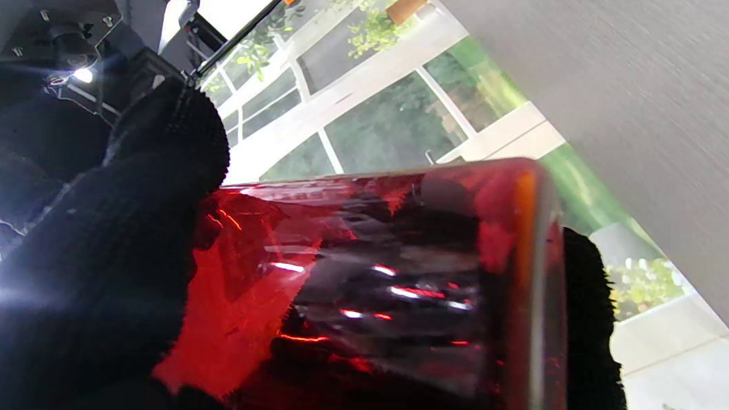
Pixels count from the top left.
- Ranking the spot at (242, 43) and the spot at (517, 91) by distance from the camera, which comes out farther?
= spot at (242, 43)
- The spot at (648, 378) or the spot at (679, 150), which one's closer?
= spot at (679, 150)
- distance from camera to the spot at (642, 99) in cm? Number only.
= 29.2
